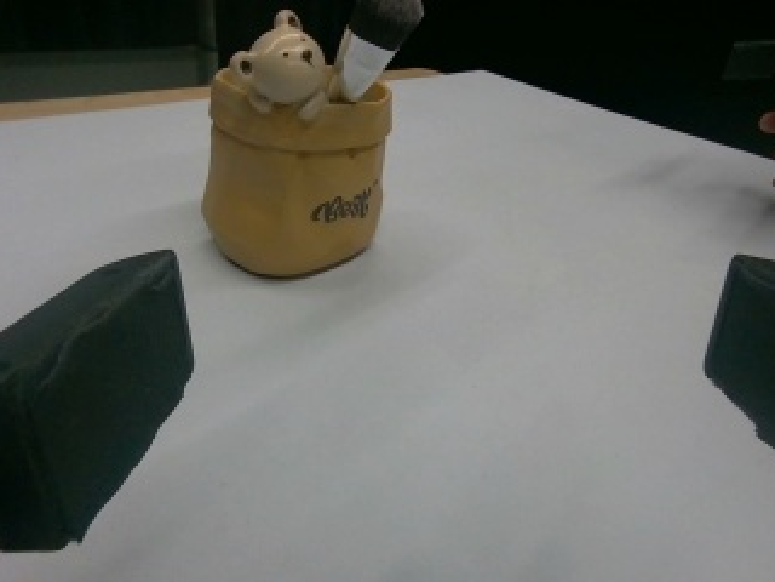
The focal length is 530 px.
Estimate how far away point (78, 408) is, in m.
0.06
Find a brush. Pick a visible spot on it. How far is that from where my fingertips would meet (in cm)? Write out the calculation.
Where the fingertips would meet: pixel (435, 268), depth ~ 10.8 cm
Brush: pixel (359, 66), depth ~ 19.5 cm
Forward = object depth - fingertip depth = 19.5 - 10.8 = 8.7 cm
Right of the fingertips ~ -2.4 cm
Down from the fingertips ~ -7.9 cm
Total distance = sqrt(forward**2 + right**2 + down**2) = sqrt(8.7**2 + (-2.4)**2 + (-7.9)**2) = 12.0 cm
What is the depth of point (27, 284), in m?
0.21
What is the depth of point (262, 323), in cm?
21.3
